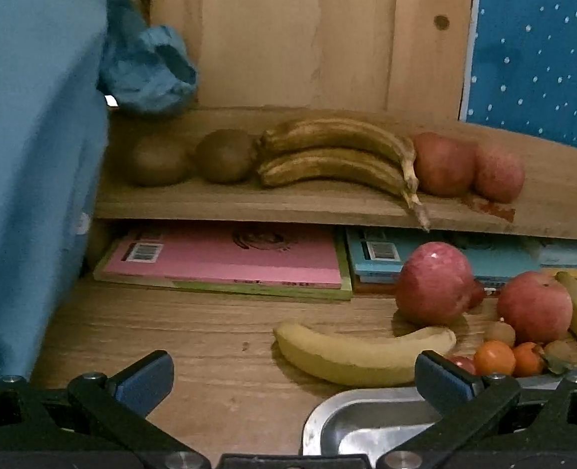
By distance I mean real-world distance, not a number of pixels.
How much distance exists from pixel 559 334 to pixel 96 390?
30.6cm

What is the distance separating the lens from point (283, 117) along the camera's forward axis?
0.361 m

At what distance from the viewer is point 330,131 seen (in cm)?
34.7

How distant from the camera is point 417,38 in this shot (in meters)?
0.345

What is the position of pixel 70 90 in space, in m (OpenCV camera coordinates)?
(-0.161, -0.110, 0.229)

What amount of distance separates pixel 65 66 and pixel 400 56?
0.318 metres

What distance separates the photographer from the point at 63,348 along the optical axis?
23.4 centimetres

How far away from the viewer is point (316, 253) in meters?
0.341

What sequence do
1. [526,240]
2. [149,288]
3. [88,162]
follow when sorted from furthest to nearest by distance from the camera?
1. [526,240]
2. [149,288]
3. [88,162]

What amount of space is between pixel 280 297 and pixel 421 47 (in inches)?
11.76

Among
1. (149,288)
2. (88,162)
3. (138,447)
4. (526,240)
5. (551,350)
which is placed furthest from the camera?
(526,240)

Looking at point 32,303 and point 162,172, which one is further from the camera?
point 162,172

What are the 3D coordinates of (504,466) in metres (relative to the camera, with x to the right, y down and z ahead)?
(0.038, 0.040, 0.048)

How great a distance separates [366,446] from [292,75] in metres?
0.352

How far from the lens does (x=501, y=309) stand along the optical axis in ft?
0.865

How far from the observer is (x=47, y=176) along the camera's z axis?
0.216 m

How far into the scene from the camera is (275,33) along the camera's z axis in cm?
35.7

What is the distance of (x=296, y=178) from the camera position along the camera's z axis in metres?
0.348

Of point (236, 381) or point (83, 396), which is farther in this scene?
point (236, 381)

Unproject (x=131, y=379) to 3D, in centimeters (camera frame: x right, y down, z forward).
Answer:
(-4.7, 4.3, 9.9)

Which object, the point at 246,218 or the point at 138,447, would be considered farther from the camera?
the point at 246,218

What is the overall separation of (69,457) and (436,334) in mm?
232

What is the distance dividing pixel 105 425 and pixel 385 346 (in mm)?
186
